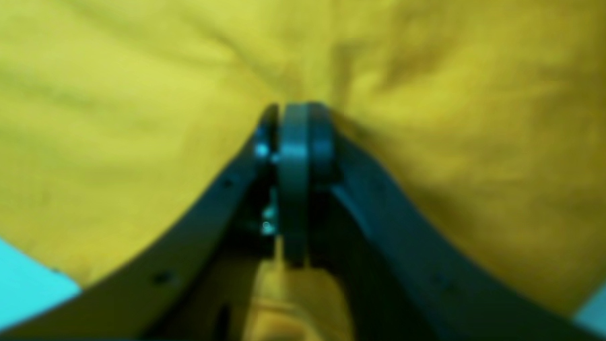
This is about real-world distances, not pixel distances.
How long would a straight line from pixel [192, 137] to pixel [229, 60] be? Tell me briefly.
Close to 3.8 centimeters.

Distance between pixel [337, 71] and pixel [293, 181] please
Answer in a sentence.
The distance is about 5.6 centimeters.

Report the depth difference of pixel [192, 137] with respect to pixel [293, 181]. Tell me briefly.
About 7.3 centimeters.

Give the depth of pixel [229, 60] relative to the camera. Tell me briefly.
Estimated at 15.7 centimeters.

Quick check: how far is pixel [275, 52] from pixel [99, 232]? Tell me briefly.
approx 12.7 centimeters

Pick the farther one: pixel [264, 158] or pixel [99, 232]. Answer in a sentence.
That would be pixel [99, 232].

